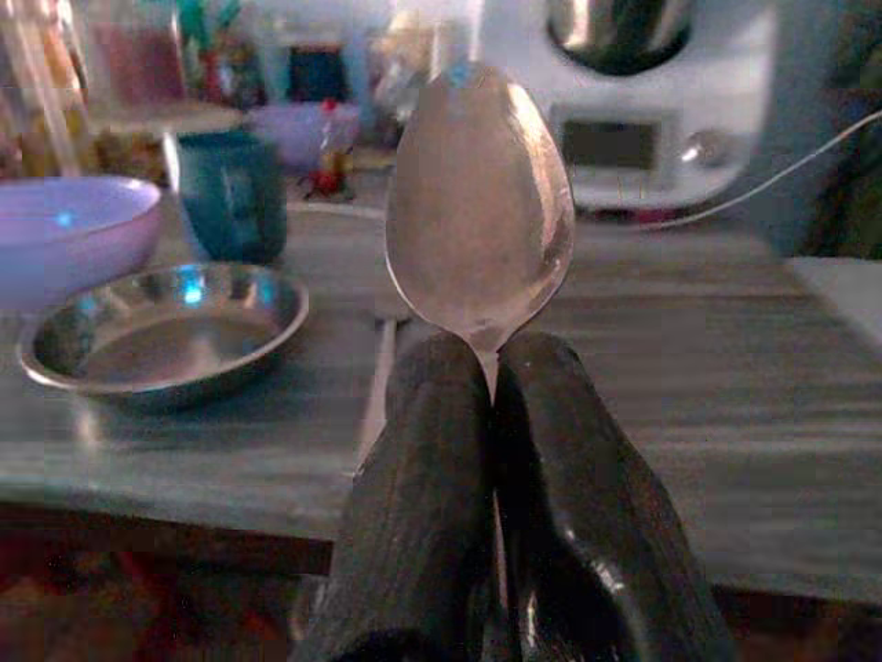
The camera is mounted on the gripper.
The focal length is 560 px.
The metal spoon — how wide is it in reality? 4.5 cm.
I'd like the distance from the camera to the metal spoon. 12.1 cm.
